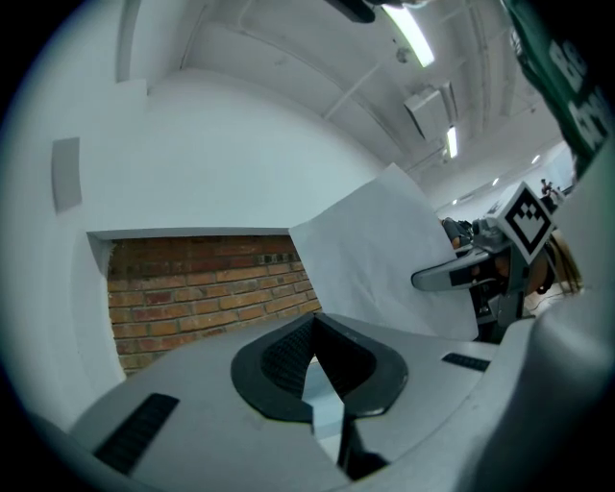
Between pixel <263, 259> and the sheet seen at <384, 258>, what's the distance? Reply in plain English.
The straight-line distance between pixel <263, 259> and the sheet seen at <384, 258> is 24.0 inches.
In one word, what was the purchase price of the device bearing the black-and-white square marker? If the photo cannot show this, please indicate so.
Unknown
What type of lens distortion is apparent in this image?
Wide-angle fisheye distortion with dark corners.
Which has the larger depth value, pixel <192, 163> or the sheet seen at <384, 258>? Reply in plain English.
Comparing how far pixel <192, 163> and the sheet seen at <384, 258> are from the camera, the farther is pixel <192, 163>.
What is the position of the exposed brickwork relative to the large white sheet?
The exposed brickwork is to the left of the large white sheet.
